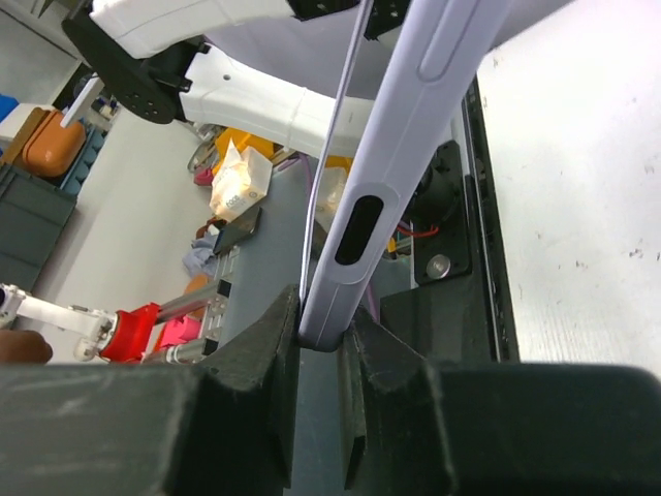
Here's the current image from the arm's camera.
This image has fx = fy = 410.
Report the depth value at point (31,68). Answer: 240.3 cm.
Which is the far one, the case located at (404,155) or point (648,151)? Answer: Point (648,151).
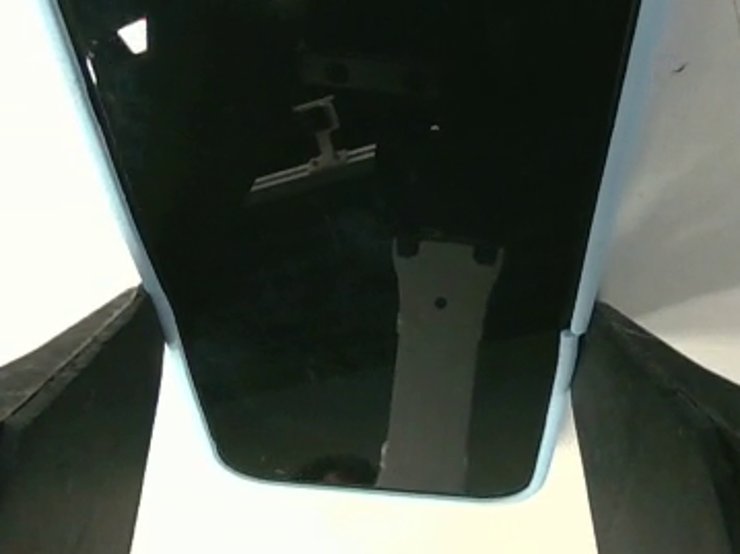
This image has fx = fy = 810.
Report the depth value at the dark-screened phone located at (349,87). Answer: 9.9 cm.
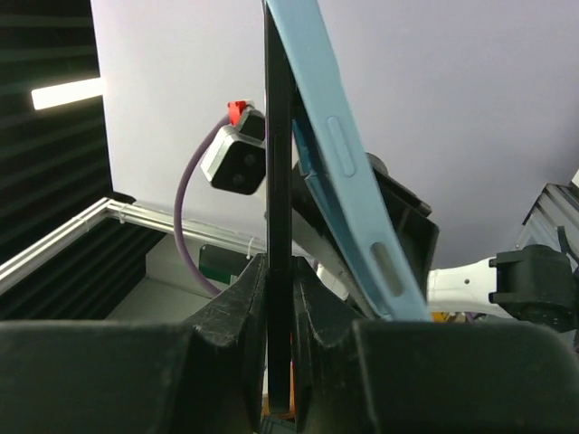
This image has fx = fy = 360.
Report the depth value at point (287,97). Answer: 10.1 cm.
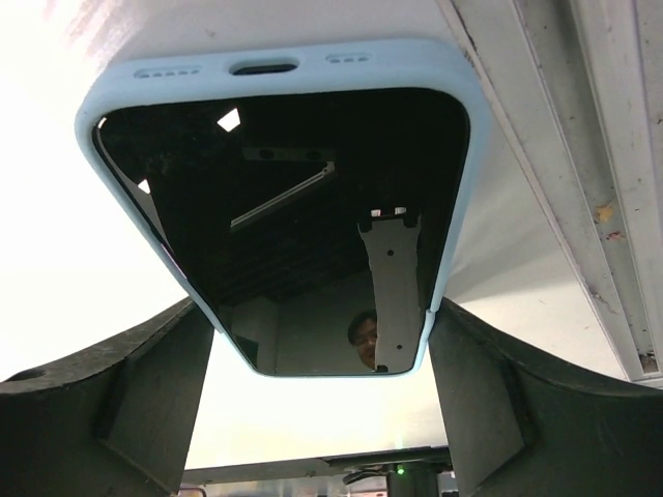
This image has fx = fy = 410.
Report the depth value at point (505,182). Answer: 9.8 cm.
